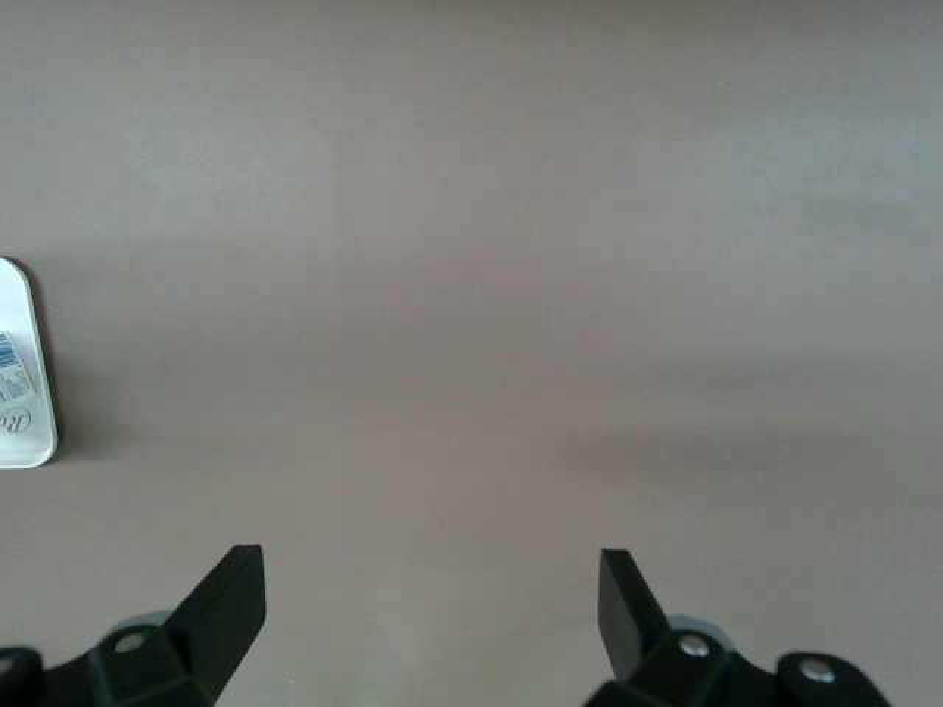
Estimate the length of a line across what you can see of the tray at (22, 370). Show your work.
Actual size ≈ 19.3 cm
Edge pixels: (29, 283), (29, 467)
Apparent size = 467 - 283 = 184 px
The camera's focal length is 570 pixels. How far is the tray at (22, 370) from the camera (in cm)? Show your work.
Distance = focal length · actual size / apparent size = 570 · 19.3 / 184 = 59.8 cm
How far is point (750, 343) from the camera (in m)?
0.57
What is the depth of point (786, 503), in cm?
60.1
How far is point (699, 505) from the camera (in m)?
0.60
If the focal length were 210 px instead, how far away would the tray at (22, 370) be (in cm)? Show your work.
Distance = focal length · actual size / apparent size = 210 · 19.3 / 184 = 22.0 cm
